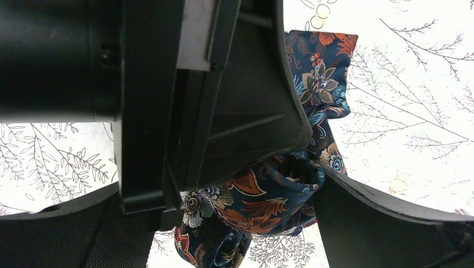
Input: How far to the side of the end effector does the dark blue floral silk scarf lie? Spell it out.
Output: one centimetre to the right
